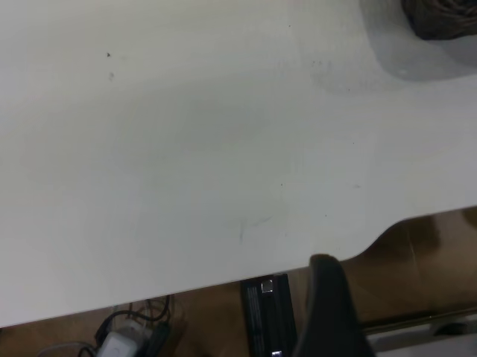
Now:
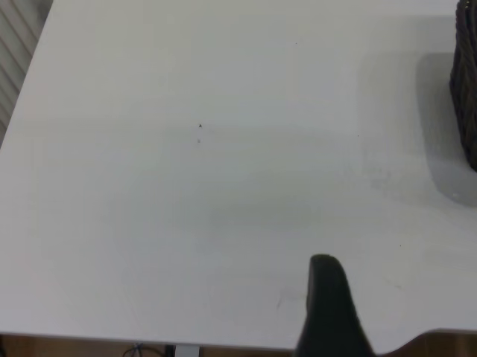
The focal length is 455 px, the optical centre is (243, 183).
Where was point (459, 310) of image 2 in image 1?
[420, 195]
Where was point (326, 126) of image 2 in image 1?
[251, 21]
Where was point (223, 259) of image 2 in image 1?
[172, 201]
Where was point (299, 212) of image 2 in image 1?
[242, 130]
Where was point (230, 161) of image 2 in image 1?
[153, 87]
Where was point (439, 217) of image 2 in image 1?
[388, 101]
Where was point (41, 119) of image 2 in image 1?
out of view
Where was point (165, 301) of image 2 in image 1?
[123, 259]
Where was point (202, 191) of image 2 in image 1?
[130, 130]
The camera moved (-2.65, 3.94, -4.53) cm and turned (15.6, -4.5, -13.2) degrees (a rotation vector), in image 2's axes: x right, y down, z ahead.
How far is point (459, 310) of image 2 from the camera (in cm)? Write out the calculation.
Same point in image 1: (420, 195)
Lens distortion: small
Corrected for the turn = (420, 195) rotated by (-15.6, 4.5, 13.2) degrees = (451, 374)
Parallax in y = 374 - 310 = 64 px
Pixels from centre = 374 - 183 = 191 px
Depth = (focal length * move down - pixels from centre * move ahead) / parallax = (455 * 3.94 - 191 * (-4.53)) / 64 = (1792.7 - (-865.23)) / 64 = 2657.93 / 64 = 41.5 cm
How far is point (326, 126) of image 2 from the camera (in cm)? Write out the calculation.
Same point in image 1: (251, 21)
Lens distortion: small
Corrected for the turn = (251, 21) rotated by (-15.6, 4.5, 13.2) degrees = (307, 159)
Parallax in y = 159 - 126 = 33 px
Pixels from centre = 159 - 183 = -24 px
Depth = (focal length * move down - pixels from centre * move ahead) / parallax = (455 * 3.94 - (-24) * (-4.53)) / 33 = (1792.7 - 108.72) / 33 = 1683.98 / 33 = 51.0 cm
